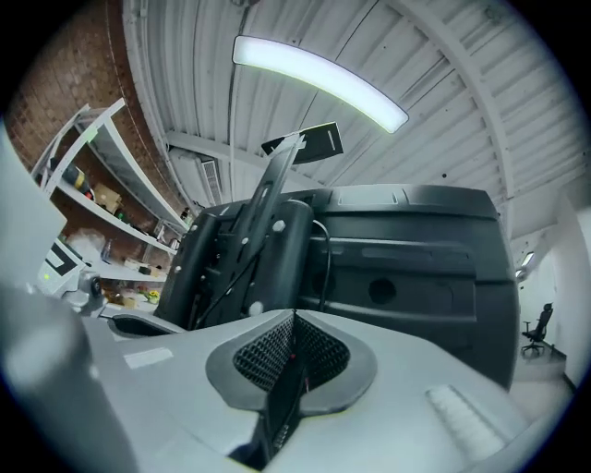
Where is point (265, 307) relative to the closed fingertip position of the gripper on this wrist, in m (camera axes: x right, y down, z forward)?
(-0.021, 0.011, 0.018)

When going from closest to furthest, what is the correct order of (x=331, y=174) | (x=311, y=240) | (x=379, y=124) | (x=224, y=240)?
(x=311, y=240), (x=224, y=240), (x=379, y=124), (x=331, y=174)

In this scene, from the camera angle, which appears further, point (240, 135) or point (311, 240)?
point (240, 135)

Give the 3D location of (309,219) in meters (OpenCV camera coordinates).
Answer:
(0.018, -0.026, 0.173)

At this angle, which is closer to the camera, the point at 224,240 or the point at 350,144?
the point at 224,240

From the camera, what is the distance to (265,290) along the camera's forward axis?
5.24 inches

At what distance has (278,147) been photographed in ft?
1.136

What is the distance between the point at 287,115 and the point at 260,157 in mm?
672

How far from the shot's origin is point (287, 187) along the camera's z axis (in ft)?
6.672

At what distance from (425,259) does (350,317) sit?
108mm

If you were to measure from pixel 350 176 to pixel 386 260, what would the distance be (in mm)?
1861

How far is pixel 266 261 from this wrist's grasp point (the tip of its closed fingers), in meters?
0.056

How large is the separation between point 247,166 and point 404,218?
1.826m

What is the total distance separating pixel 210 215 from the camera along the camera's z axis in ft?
0.869

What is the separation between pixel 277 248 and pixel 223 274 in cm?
14.7

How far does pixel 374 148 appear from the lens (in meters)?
1.220

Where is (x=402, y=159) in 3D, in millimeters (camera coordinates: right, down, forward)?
(1188, -899, 1210)

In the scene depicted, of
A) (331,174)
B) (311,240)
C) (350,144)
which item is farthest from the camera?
(331,174)

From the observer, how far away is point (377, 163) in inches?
53.96

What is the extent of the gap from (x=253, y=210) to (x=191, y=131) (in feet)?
7.080

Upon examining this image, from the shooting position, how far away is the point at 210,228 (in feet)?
0.867

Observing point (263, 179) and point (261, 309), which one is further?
point (263, 179)

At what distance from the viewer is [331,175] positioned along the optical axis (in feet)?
5.673

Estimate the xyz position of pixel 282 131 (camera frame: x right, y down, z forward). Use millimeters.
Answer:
(-141, -1149, 1265)

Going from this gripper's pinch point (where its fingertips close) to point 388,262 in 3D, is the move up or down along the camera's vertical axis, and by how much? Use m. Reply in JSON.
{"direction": "up", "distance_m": 0.027}

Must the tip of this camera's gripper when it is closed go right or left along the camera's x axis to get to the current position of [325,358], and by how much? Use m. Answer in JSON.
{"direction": "right", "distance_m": 0.026}

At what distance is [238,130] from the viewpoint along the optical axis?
51.34 inches
